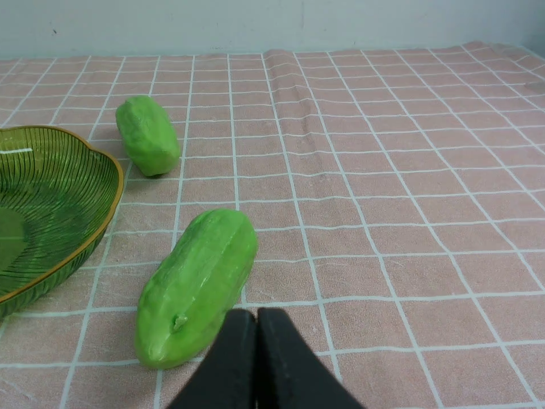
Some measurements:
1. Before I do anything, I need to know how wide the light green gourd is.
0.047 m.
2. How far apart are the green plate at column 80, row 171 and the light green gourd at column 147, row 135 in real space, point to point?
0.063 m.
